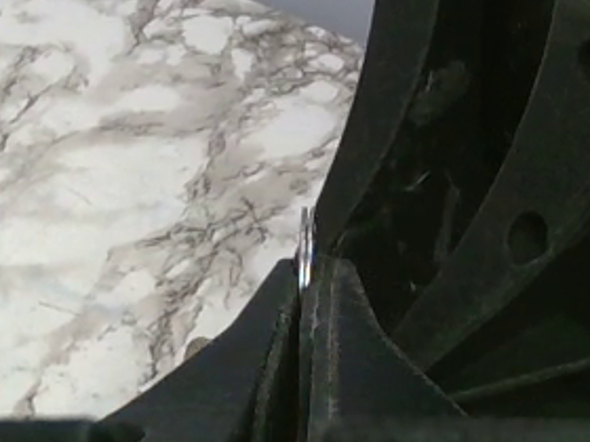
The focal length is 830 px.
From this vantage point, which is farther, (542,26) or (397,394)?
(542,26)

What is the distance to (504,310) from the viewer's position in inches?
6.33

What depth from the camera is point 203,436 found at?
0.239ft

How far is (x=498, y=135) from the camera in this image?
0.176m

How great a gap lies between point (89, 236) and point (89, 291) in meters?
0.040

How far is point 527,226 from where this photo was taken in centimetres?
14.4

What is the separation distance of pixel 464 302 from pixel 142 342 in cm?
29.4

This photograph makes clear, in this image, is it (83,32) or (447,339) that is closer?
(447,339)

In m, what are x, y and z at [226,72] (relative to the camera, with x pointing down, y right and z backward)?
(-0.109, -0.050, -0.605)

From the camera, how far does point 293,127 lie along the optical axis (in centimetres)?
57.4

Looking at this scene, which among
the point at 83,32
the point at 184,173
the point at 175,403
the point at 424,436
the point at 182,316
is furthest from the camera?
the point at 83,32

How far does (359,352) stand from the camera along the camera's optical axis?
0.098m

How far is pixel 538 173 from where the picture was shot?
139 mm

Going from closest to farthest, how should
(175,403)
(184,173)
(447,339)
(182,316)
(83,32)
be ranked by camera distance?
(175,403), (447,339), (182,316), (184,173), (83,32)

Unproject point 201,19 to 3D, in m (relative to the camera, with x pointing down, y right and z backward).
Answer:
(-0.159, -0.074, -0.652)

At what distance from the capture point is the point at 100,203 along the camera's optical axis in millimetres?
482

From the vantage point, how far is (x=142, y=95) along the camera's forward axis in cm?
56.4

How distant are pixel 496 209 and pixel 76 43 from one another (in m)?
0.502

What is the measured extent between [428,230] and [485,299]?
39 millimetres

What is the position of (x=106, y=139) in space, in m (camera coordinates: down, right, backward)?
(-0.051, -0.117, -0.524)

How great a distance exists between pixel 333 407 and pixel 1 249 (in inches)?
15.57

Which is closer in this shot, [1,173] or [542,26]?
[542,26]

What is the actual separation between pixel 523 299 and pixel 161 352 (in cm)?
28.2
